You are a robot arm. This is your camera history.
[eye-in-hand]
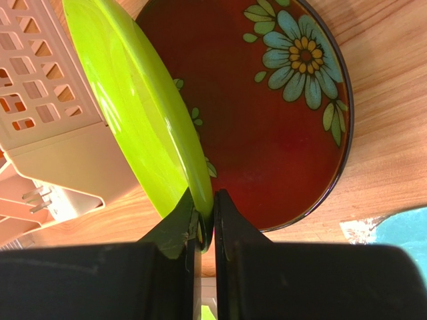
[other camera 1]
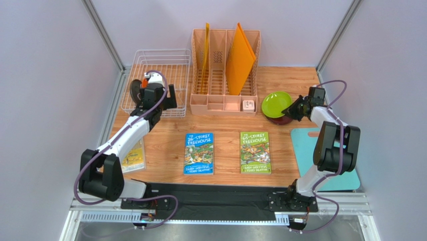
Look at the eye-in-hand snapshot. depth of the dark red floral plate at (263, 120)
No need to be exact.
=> approximately 170 mm
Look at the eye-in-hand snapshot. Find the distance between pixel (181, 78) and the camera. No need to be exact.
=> approximately 192 mm
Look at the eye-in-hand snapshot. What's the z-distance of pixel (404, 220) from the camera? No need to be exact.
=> approximately 154 mm
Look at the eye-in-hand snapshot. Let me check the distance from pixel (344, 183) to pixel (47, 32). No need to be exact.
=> approximately 262 mm
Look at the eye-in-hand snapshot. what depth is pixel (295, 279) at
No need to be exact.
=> approximately 32 mm
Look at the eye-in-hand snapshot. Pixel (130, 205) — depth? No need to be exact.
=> approximately 296 mm
